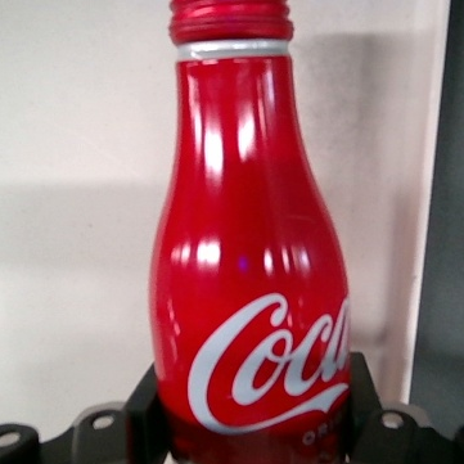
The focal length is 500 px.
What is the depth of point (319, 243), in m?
0.103
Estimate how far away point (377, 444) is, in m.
0.097
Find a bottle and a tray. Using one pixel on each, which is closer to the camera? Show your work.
Bottle: at (249, 289), depth ≈ 9.6 cm
Tray: at (21, 134), depth ≈ 19.6 cm
Compare the depths: 9.6 < 19.6
Answer: bottle
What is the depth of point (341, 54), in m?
0.172
